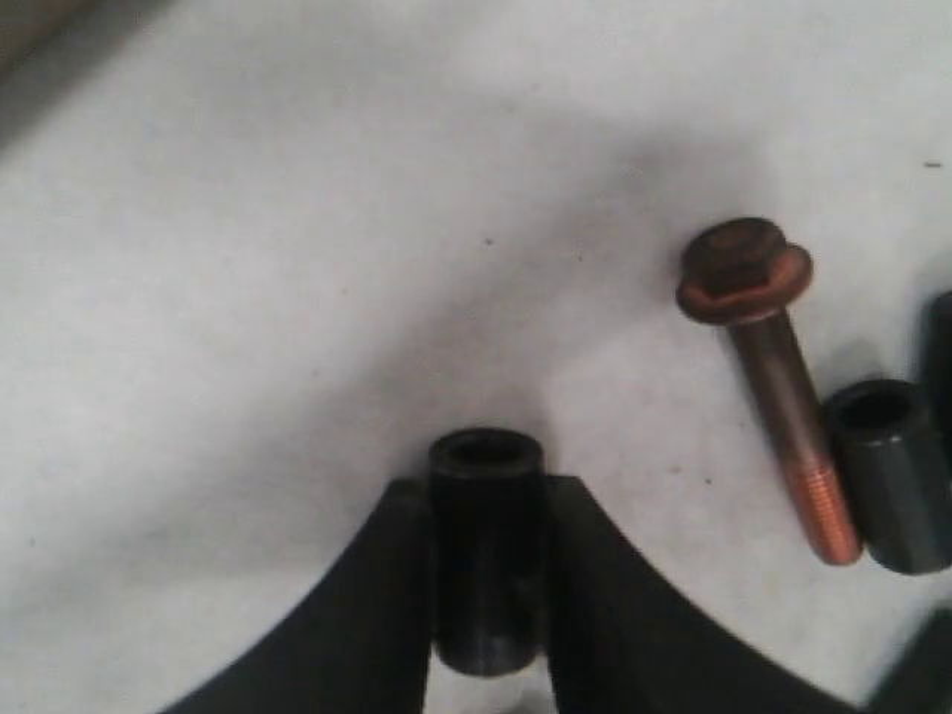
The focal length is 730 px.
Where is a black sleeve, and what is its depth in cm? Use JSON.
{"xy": [487, 560], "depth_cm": 10.5}
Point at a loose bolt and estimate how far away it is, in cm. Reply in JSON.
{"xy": [763, 372], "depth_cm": 12.8}
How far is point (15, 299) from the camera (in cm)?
10.0
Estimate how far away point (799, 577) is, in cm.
16.3
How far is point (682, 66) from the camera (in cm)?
12.0
